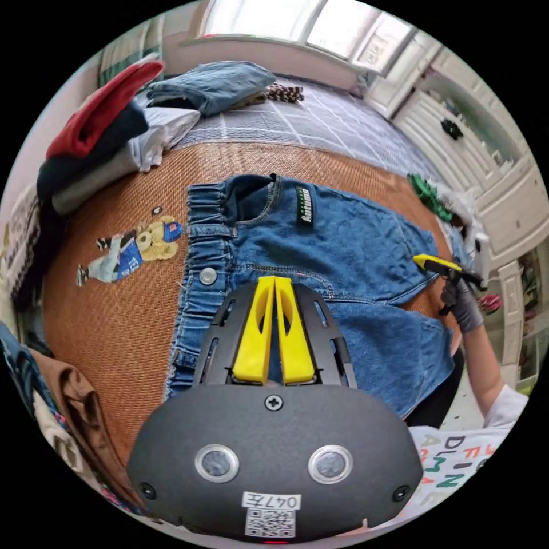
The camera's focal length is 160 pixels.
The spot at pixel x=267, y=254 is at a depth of 23.8 cm.
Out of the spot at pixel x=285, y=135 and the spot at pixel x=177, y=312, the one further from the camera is the spot at pixel x=285, y=135.
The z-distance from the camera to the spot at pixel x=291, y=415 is 4.2 cm.
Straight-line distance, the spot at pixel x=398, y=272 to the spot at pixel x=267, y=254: 30.8 cm.
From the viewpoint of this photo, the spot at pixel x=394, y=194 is 46.9 cm away.
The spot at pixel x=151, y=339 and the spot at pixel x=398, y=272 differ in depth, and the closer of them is the spot at pixel x=151, y=339.
